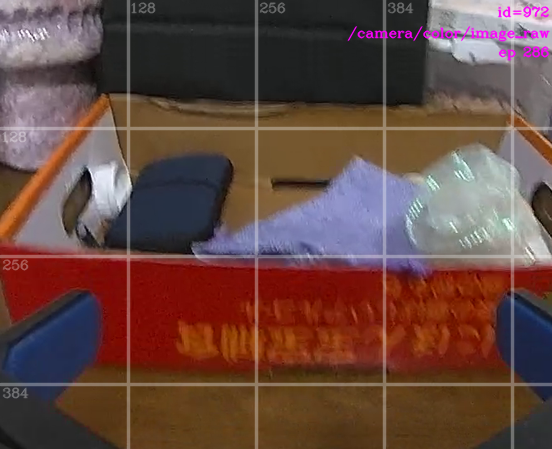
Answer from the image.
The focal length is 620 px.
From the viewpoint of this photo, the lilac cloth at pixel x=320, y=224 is 0.35 meters away.
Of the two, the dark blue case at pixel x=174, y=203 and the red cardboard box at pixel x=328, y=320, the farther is the dark blue case.
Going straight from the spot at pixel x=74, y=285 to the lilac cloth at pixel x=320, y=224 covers 0.15 meters.
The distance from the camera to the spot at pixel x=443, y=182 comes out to 0.28 meters.
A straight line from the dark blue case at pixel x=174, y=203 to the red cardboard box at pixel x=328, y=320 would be 0.15 meters long.
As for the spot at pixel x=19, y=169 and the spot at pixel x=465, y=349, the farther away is the spot at pixel x=19, y=169.
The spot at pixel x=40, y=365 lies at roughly 0.11 meters from the camera.
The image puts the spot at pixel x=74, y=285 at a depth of 0.27 meters.
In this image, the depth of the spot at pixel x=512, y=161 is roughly 0.45 meters.
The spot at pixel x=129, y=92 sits 0.46 meters from the camera.
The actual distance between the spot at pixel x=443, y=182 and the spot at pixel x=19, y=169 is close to 0.37 meters.
